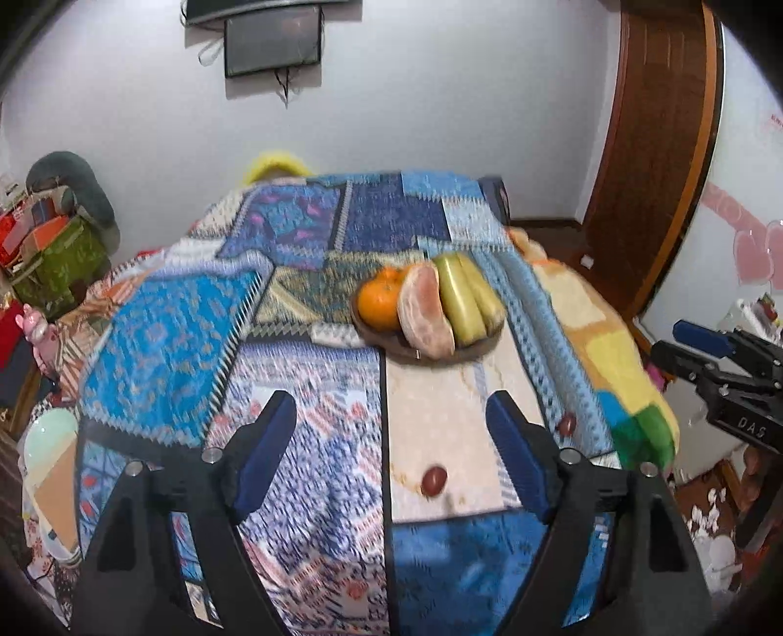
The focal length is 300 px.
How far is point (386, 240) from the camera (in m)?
0.517
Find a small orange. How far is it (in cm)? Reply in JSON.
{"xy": [376, 301], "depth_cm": 32.5}
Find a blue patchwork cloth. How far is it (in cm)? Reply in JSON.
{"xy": [284, 221], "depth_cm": 50.6}
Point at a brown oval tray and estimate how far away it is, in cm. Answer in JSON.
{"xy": [392, 343], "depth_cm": 33.0}
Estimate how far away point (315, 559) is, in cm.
16.0
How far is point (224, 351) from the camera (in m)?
0.290
